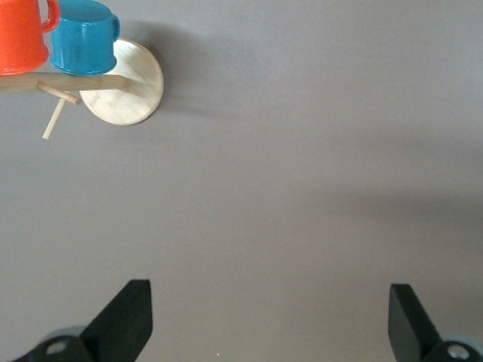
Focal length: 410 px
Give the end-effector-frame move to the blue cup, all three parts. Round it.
0.23 metres to the left, 0.17 metres up and 0.31 metres forward.
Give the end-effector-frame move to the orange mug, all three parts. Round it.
0.23 metres to the left, 0.15 metres up and 0.18 metres forward.
